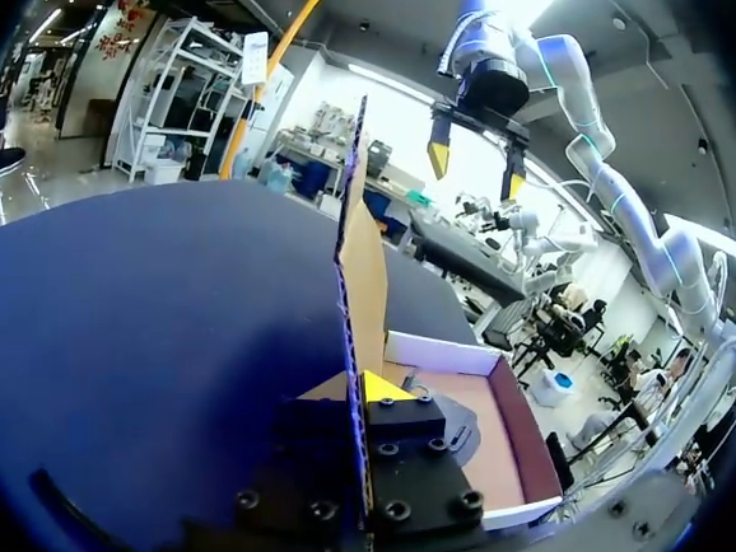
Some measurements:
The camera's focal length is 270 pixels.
Input: Would you say point (554, 331) is behind point (562, 257), depth-wise, from the camera's view?
Output: yes
Input: how far is point (292, 139) from point (527, 358) in real life
Output: 15.4ft
Input: Less than 5ft from the camera: is that where point (292, 139) is?
Output: no
Input: Tell me the distance from the viewpoint to point (150, 402).
Output: 0.4ft
